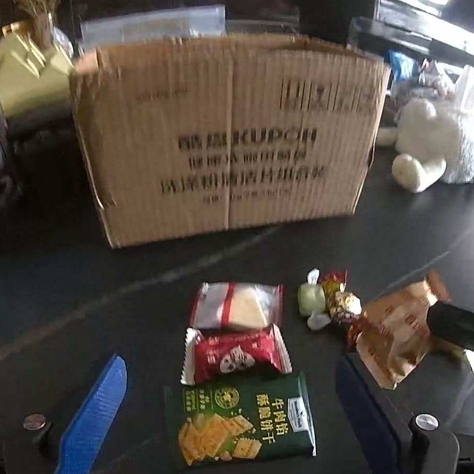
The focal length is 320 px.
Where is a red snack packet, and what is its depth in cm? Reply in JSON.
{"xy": [232, 352], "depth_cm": 18.8}
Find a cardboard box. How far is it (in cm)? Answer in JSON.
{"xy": [235, 132], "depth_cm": 20.8}
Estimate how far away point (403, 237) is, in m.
0.287
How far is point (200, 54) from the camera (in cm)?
16.3
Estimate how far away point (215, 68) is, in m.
0.171
